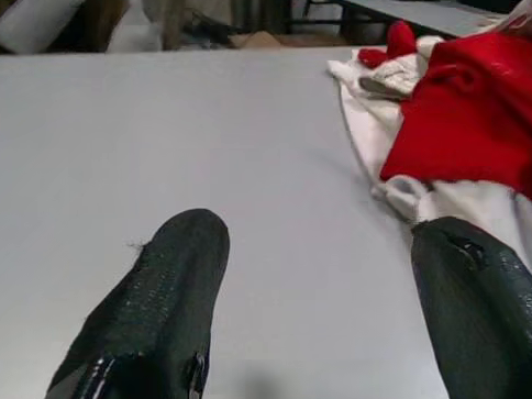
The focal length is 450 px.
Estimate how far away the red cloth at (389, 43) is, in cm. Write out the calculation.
Physical size ≈ 7.4 cm
Endpoints: (358, 55), (413, 34)
Apparent size = sqrt((413 - 358)^2 + (55 - 34)^2) = 59 px
Depth = focal length * physical size / apparent size = 450 * 7.4 / 59 = 56.4 cm
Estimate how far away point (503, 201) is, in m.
0.25
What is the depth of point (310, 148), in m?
0.39
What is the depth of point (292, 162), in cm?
36.5
